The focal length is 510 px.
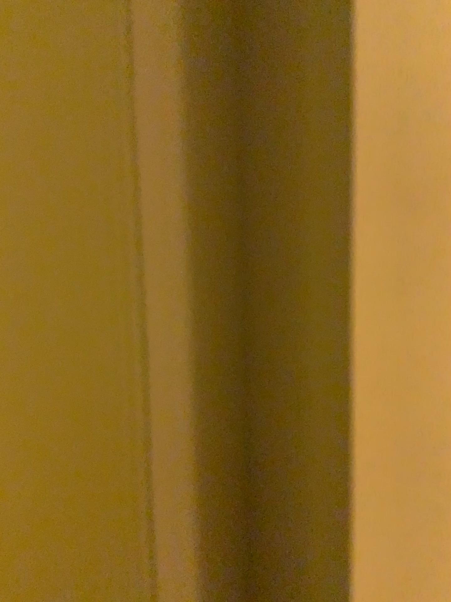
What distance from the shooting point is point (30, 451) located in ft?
2.14

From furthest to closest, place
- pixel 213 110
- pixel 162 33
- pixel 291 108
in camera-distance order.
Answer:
pixel 213 110 → pixel 291 108 → pixel 162 33

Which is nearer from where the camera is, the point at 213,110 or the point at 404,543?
the point at 213,110

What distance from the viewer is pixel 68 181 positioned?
53 cm

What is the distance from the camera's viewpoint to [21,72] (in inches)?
22.9

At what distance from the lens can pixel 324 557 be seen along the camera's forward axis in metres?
0.54

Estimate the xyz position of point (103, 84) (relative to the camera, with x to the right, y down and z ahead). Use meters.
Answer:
(-0.11, -0.20, 0.48)

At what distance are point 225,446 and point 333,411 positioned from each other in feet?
0.39

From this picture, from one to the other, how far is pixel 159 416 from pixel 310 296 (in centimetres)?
19

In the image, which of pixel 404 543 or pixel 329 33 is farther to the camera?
pixel 404 543

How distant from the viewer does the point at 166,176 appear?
18.7 inches

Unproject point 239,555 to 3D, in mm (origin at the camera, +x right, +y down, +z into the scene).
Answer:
(17, 293, 572)

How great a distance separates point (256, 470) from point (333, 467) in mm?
101

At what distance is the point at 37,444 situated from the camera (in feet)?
2.14

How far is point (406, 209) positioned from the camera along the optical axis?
60cm

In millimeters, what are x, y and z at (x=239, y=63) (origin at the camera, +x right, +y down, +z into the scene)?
(15, -231, 508)

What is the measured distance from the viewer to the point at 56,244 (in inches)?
22.1

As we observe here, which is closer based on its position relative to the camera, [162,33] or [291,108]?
[162,33]

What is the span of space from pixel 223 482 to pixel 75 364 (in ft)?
0.68

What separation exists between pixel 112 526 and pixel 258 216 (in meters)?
0.38

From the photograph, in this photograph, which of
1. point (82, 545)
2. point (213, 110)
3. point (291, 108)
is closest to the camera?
point (291, 108)

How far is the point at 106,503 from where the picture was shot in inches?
22.1

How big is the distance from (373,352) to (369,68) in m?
0.28
